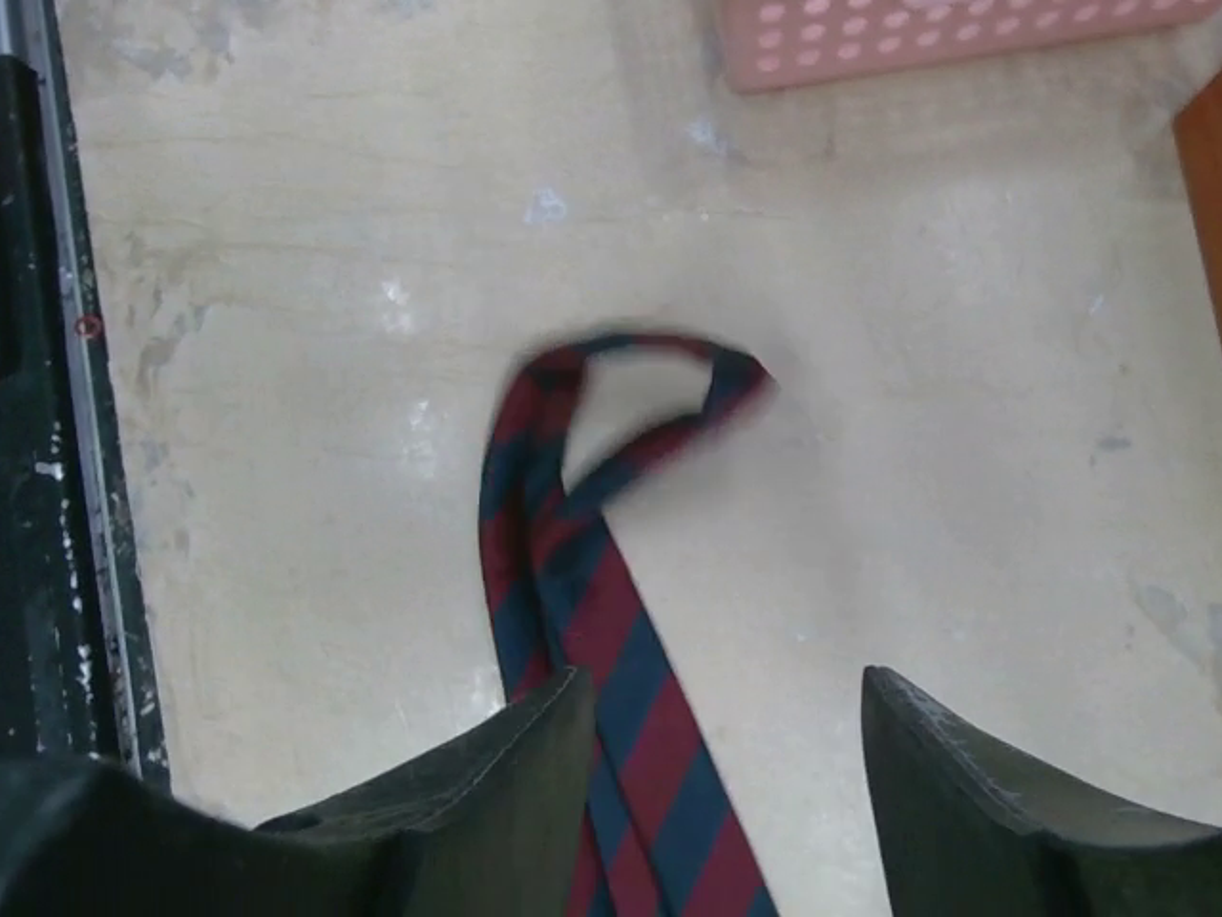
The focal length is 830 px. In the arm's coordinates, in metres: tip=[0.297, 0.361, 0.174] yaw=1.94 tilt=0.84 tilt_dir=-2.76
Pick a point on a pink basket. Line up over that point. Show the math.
Pink basket: at (799, 42)
Spot straight below the gripper: (732, 613)
Gap right in the image ≈ 0.025 m
Gap up in the image ≈ 0.200 m
Image right, in the arm's axes = (cos(yaw), sin(yaw)) = (cos(1.94), sin(1.94)) = (-0.361, 0.933)
Image up, in the arm's axes = (-sin(yaw), cos(yaw)) = (-0.933, -0.361)
Move = gap right × image right + gap up × image up = 0.025 × (-0.361, 0.933) + 0.200 × (-0.933, -0.361) = (-0.196, -0.049) m
New position = tip + move = (0.297, 0.361) + (-0.196, -0.049) = (0.101, 0.312) m
Length of the move = √((-0.196)² + (-0.049)²) = 0.202 m
Lined up already (within 0.02 m)? 0.202 ≥ 0.02, so no
